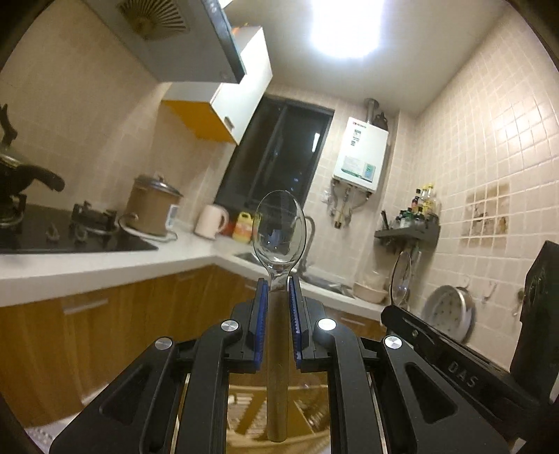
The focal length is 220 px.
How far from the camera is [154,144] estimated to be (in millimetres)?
1013

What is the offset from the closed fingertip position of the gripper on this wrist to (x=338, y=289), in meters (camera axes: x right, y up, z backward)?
(0.350, -0.310, -1.105)

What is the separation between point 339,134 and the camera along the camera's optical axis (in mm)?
1573

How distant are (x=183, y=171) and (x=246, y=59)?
881 millimetres

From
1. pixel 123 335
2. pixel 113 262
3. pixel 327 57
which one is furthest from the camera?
pixel 327 57

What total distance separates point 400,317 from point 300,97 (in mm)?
1968

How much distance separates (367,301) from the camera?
1111 millimetres

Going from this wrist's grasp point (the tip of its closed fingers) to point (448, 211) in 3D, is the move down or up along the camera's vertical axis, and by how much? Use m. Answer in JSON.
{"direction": "up", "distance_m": 0.135}

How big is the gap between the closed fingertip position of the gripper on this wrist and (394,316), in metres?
0.090

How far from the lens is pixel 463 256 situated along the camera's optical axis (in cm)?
61.4

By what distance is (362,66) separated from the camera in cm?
111.6

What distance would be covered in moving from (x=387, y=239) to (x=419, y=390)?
48.47 inches

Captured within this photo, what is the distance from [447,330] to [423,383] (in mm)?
819

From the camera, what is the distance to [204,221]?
4.558 feet

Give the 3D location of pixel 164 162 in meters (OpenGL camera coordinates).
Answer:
(-0.724, 0.438, -1.164)

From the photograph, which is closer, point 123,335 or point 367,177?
point 123,335

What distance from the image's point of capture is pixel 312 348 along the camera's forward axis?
69 millimetres

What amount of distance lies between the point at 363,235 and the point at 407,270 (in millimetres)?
621

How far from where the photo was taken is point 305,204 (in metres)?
1.584

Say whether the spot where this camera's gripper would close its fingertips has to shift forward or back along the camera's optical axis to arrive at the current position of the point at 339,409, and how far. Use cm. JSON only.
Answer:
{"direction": "back", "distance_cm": 8.9}

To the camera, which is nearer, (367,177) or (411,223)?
(411,223)

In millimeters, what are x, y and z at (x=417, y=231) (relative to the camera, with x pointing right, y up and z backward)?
(645, 4, -861)

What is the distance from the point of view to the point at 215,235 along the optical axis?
1.421m

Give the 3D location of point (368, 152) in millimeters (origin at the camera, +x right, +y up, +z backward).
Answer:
(650, 591, -1410)

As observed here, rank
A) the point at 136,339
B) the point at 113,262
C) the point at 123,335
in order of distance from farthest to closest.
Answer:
the point at 136,339
the point at 123,335
the point at 113,262

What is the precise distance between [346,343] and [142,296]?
26.30 inches

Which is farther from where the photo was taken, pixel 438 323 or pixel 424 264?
pixel 424 264
